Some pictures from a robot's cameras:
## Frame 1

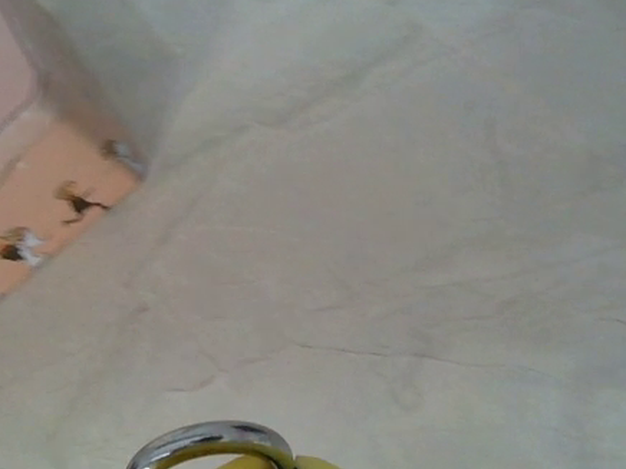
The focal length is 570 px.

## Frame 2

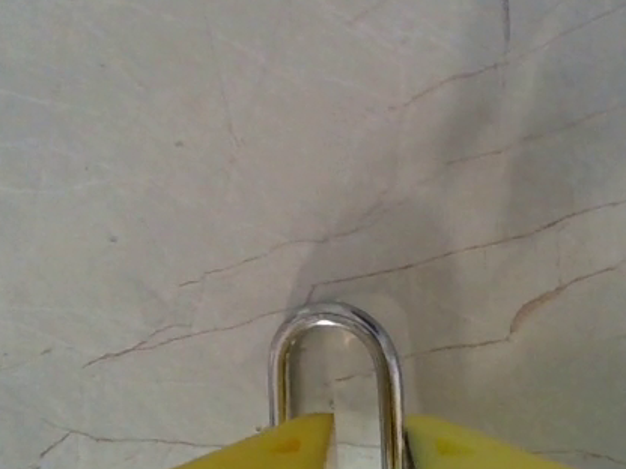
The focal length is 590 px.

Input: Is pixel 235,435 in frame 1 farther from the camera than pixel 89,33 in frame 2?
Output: no
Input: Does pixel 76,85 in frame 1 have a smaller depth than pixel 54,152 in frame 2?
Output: no
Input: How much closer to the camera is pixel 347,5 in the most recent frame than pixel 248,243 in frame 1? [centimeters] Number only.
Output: 18.7
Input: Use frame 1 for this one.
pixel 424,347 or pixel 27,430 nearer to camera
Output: pixel 424,347
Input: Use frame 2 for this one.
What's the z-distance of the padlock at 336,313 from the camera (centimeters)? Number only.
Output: 10.3
